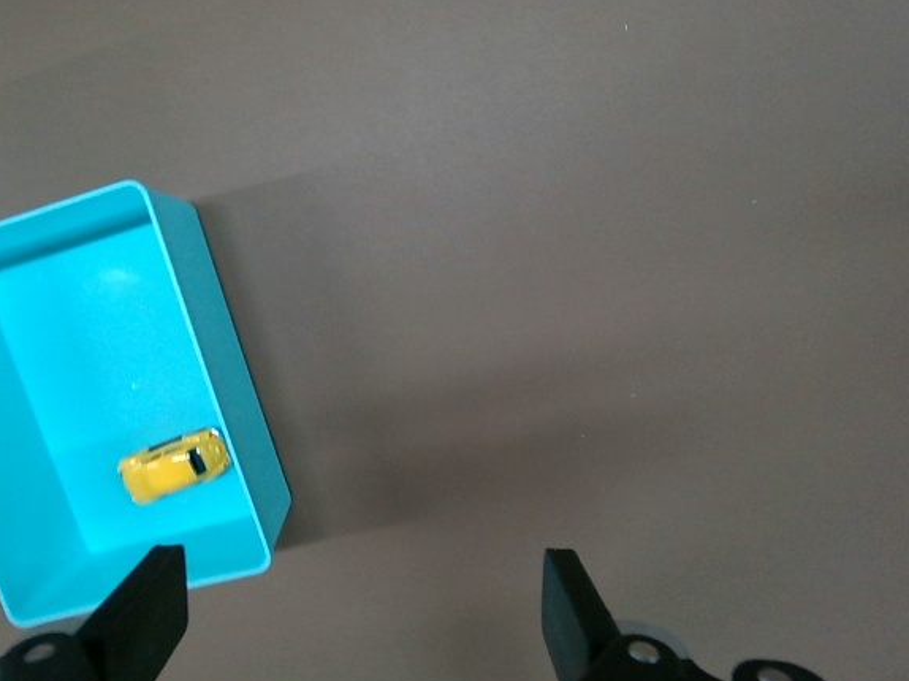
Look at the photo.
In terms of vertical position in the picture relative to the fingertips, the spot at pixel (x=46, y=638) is further down.
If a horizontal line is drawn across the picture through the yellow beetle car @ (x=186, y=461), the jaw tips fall below it.
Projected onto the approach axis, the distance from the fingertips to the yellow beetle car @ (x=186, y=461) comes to 37 cm.
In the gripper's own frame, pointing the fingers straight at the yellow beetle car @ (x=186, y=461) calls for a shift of 19 cm left and 9 cm down.
